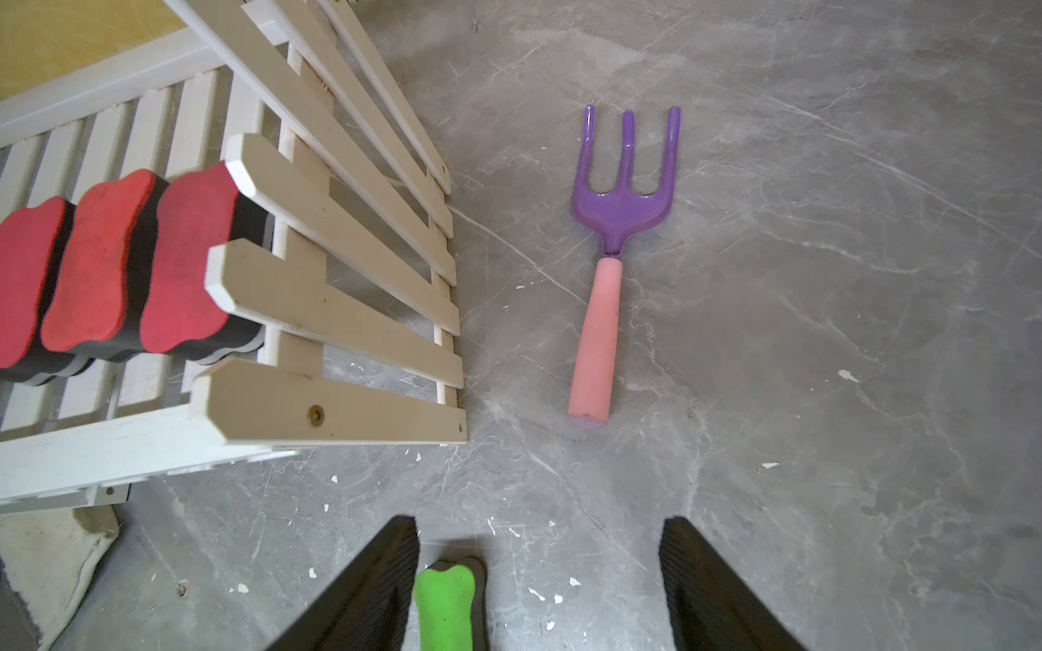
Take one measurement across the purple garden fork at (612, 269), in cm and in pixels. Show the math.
Actual span ~ 20.9 cm
Edge pixels: (590, 424), (634, 117)
Span in the image = sqrt((634 - 590)**2 + (424 - 117)**2) = 310 px
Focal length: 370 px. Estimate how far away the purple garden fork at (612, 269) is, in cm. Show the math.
Distance from the camera = focal length * actual span / span in the image = 370 * 20.9 / 310 = 24.9 cm
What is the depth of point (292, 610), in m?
0.243
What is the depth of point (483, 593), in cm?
21.8
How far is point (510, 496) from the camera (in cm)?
23.5
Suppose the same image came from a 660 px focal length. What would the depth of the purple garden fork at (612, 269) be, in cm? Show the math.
Distance from the camera = focal length * actual span / span in the image = 660 * 20.9 / 310 = 44.5 cm
